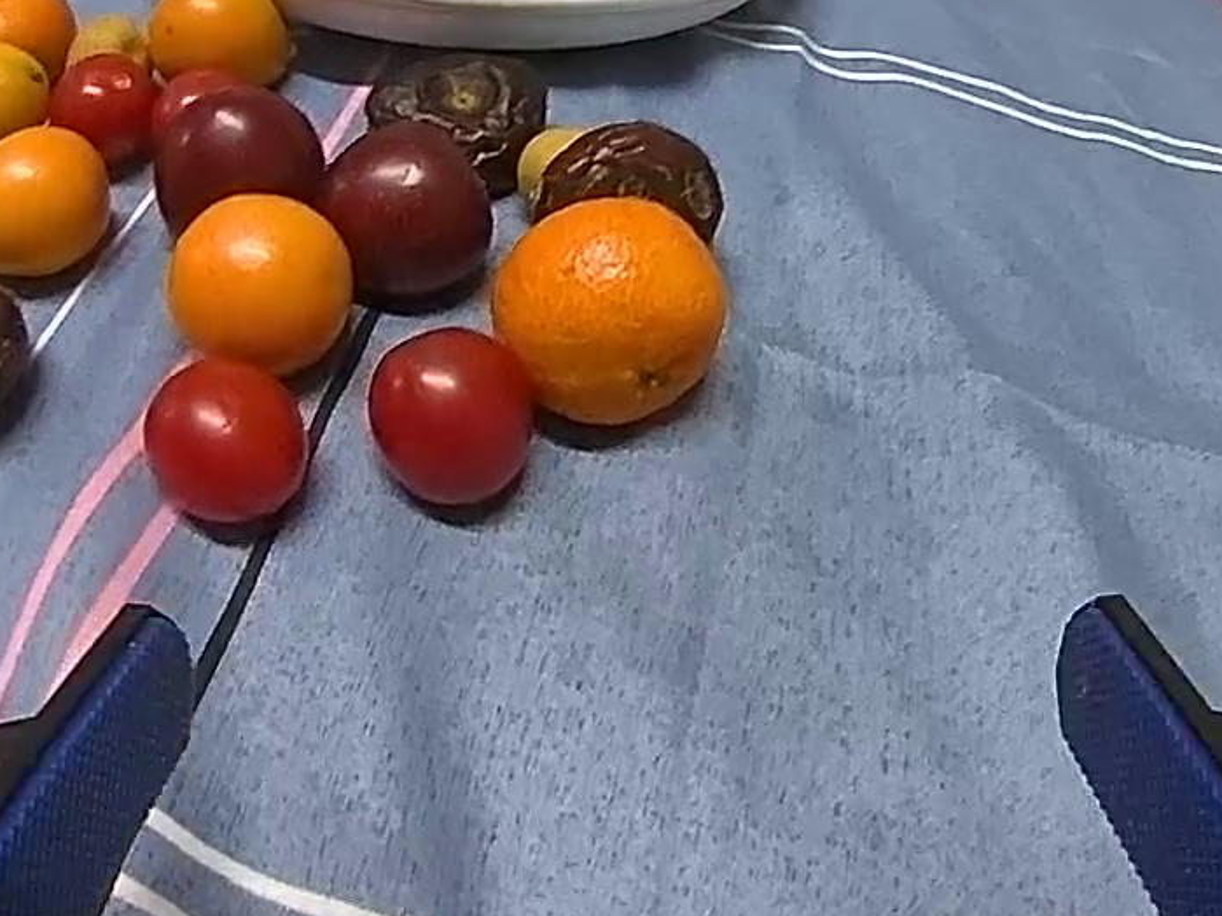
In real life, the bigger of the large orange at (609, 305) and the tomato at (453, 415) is the large orange.
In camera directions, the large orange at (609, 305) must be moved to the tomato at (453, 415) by 2.7 cm to the left, 1.9 cm down and 0.9 cm back.
